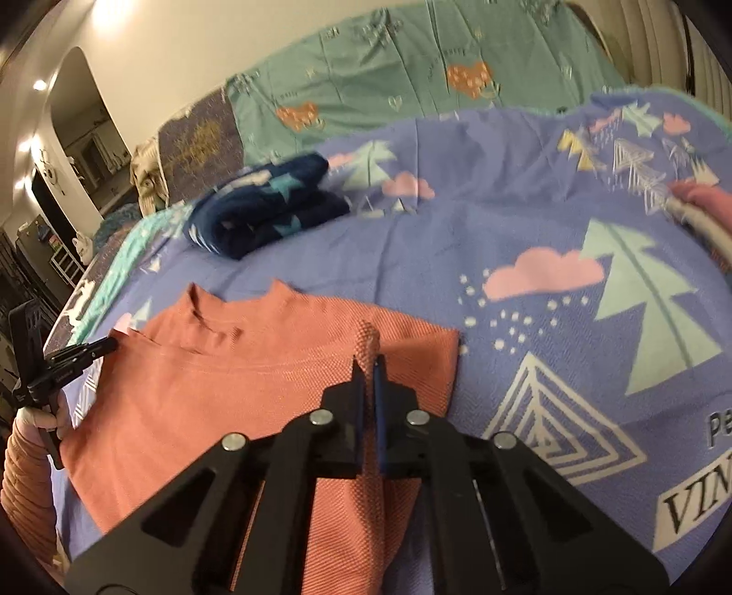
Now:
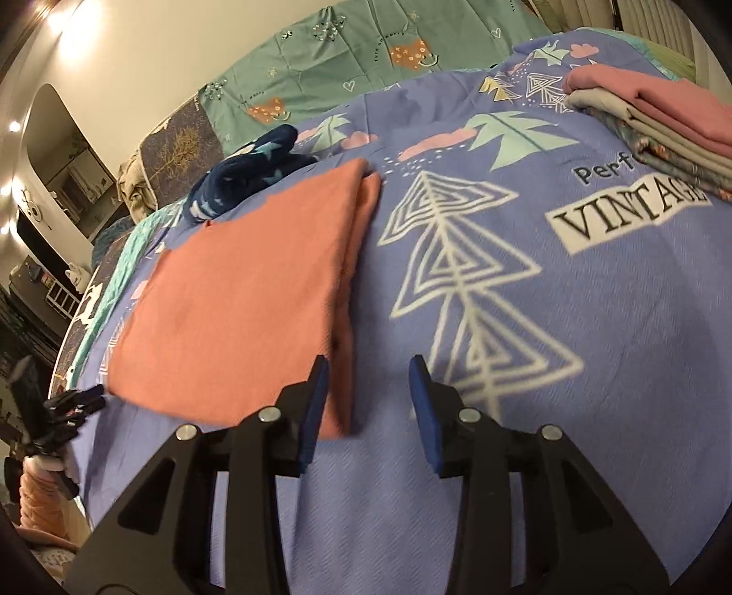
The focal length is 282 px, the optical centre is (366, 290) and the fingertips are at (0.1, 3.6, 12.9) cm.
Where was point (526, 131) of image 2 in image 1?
[668, 301]
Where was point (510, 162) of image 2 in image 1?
[651, 381]
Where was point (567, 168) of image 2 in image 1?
[704, 414]
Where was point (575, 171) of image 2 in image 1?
[709, 420]
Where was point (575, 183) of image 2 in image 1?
[702, 444]
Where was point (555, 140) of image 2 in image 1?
[701, 341]
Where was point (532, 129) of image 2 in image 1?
[674, 300]
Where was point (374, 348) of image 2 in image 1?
out of view
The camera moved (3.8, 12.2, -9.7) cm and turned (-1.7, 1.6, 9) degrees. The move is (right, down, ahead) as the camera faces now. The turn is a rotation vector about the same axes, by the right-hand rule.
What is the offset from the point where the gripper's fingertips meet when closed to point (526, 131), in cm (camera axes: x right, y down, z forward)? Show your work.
In image 1: (668, 301)
Lens distortion: too large to triangulate
Depth by eye ≈ 19.8 cm
Right of the camera ≈ 14.7 cm
Down from the camera ≈ -14.7 cm
From the fingertips = (right, down, depth) − fingertips = (14.7, -14.7, 19.8) − (0.1, 3.6, 12.9) = (14.6, -18.3, 6.9) cm
Between the fingers? no
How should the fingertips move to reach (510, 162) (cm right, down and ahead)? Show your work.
In image 1: (651, 381)
Lens distortion: too large to triangulate
Depth by eye ≈ 18.4 cm
Right of the camera ≈ 11.3 cm
Down from the camera ≈ -10.1 cm
From the fingertips = (right, down, depth) − fingertips = (11.3, -10.1, 18.4) − (0.1, 3.6, 12.9) = (11.2, -13.7, 5.5) cm
Between the fingers? no
